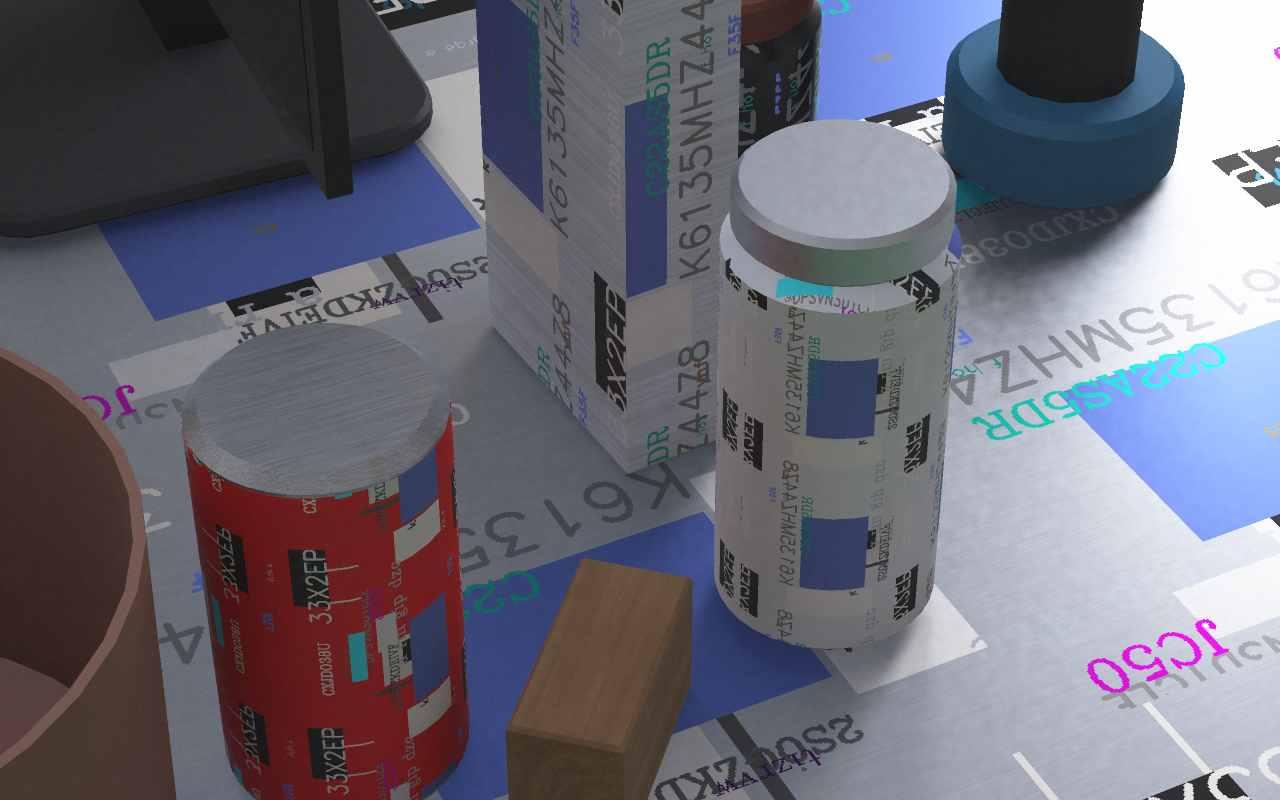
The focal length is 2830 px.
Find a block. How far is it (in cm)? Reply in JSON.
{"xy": [604, 687], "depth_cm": 72.8}
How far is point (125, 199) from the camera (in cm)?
95.7
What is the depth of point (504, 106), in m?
0.847
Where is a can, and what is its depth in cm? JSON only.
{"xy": [330, 563], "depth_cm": 68.5}
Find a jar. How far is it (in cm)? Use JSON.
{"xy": [833, 381], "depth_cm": 73.0}
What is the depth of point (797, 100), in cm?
91.1
